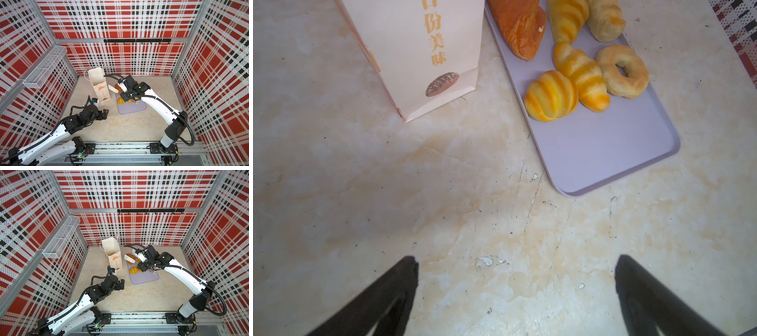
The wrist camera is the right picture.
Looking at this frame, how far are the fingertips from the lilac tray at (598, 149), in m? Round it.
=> ~0.28 meters
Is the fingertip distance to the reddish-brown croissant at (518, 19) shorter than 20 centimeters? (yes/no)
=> No
